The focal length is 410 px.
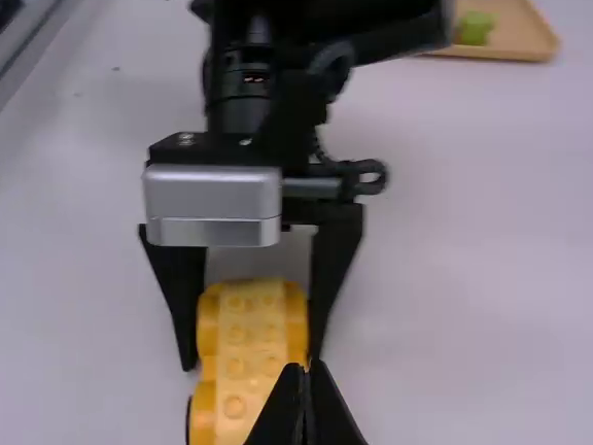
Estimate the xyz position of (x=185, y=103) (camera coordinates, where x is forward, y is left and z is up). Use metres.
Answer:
(0.356, 0.096, 0.103)

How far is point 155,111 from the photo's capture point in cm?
34.9

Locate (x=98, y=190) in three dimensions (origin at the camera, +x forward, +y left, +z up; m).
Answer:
(0.291, 0.142, 0.023)

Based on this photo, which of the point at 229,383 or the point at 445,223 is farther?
the point at 445,223

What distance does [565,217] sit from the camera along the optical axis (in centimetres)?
28.9

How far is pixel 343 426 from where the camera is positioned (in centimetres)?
6.2

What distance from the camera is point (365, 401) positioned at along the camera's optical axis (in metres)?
0.205

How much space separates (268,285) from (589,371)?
0.186 metres

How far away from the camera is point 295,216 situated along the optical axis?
17.8cm

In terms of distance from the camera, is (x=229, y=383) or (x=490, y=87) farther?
(x=490, y=87)

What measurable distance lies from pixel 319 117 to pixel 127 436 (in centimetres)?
17.3

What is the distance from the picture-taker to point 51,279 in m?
0.244

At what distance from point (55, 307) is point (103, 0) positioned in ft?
1.298

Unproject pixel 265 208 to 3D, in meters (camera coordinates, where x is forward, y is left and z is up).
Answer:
(0.130, 0.010, 0.004)

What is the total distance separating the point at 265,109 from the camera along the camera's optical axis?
182 millimetres

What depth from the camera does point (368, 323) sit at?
0.232 metres

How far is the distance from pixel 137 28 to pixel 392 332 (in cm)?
40.6

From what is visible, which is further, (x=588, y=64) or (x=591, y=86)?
(x=588, y=64)

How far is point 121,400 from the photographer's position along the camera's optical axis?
202 mm

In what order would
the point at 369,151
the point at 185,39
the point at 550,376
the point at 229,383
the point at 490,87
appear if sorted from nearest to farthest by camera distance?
the point at 229,383 → the point at 550,376 → the point at 369,151 → the point at 490,87 → the point at 185,39

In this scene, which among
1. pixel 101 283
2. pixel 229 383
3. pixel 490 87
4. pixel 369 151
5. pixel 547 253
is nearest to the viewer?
pixel 229 383

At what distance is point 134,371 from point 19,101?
10.81 inches

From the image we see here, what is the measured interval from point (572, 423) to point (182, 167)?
22.7cm
